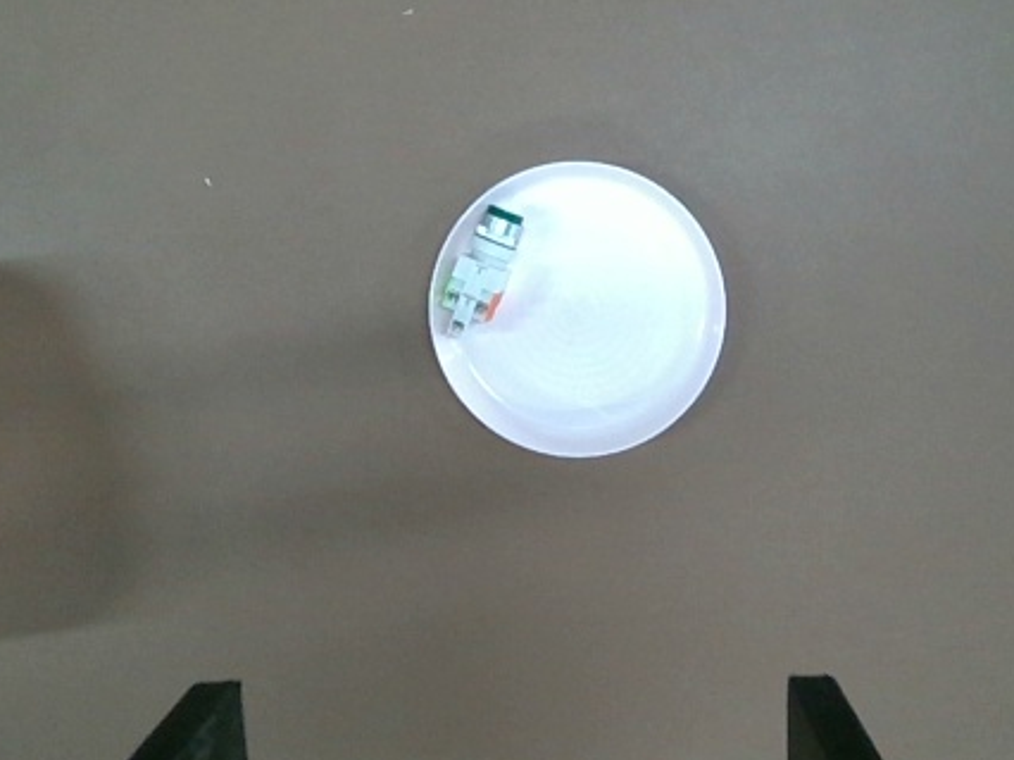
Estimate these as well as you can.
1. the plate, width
18.4 cm
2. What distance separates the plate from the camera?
58.9 cm
